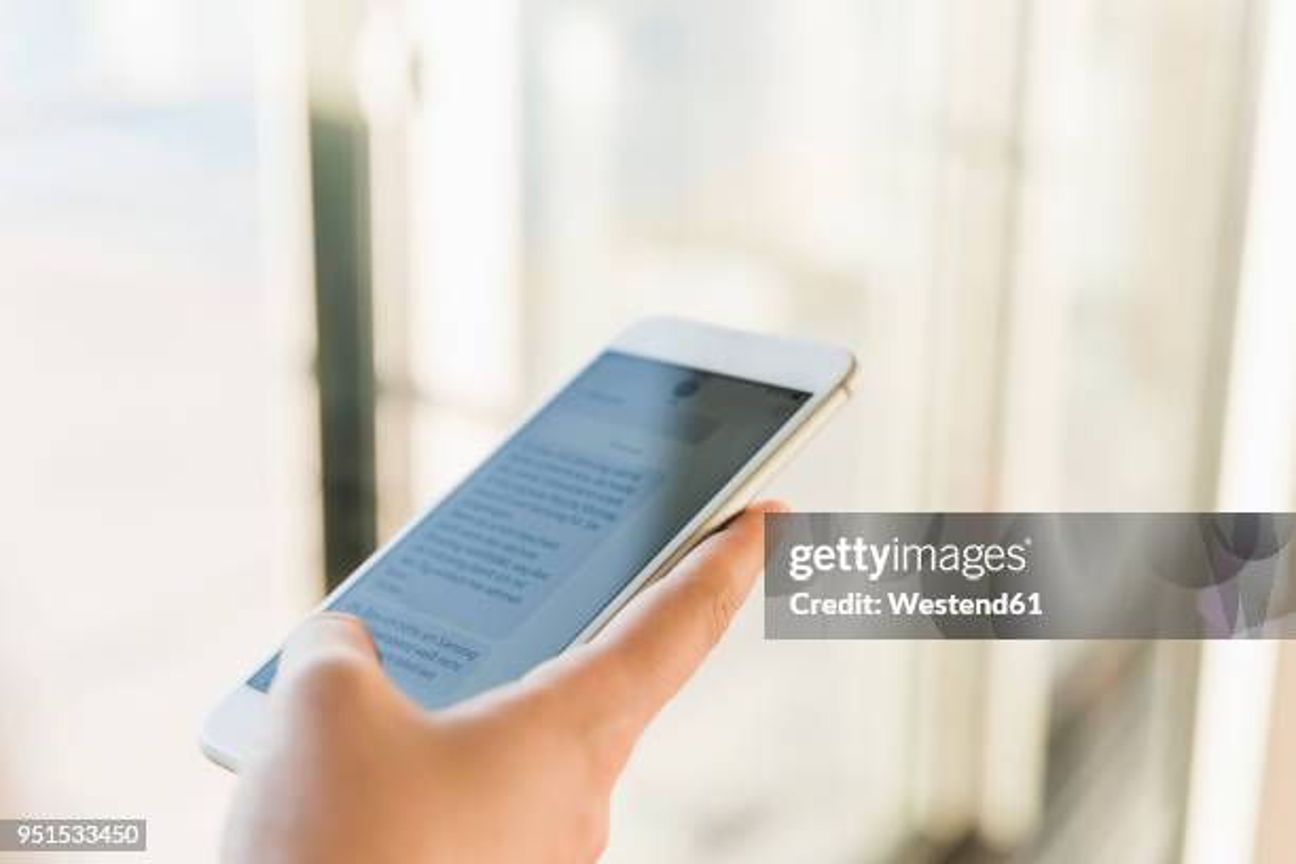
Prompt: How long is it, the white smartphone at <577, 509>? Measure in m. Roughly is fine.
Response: 0.13 m

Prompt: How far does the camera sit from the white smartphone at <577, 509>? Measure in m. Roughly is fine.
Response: 0.39 m

